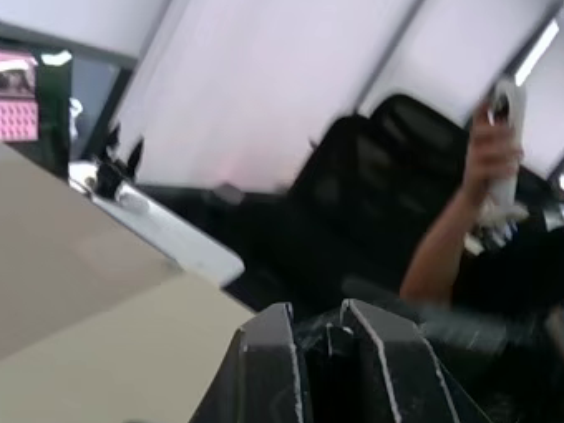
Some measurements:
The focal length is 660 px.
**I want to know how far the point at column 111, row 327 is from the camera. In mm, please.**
approx. 484 millimetres

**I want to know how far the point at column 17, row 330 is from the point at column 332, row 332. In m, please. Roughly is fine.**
approx. 0.38 metres

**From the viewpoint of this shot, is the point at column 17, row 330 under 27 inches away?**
yes

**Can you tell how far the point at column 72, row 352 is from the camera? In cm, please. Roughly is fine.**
approx. 43 centimetres

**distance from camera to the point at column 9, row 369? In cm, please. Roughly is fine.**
approx. 38 centimetres

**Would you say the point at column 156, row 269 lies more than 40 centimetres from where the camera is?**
yes

